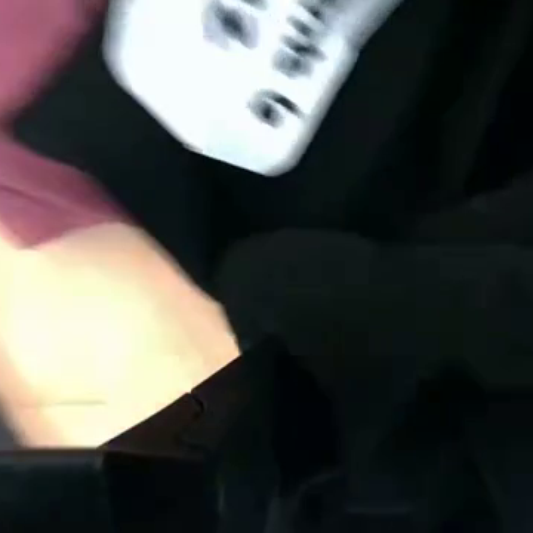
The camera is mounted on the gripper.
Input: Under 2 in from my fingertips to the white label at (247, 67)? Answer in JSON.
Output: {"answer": false}
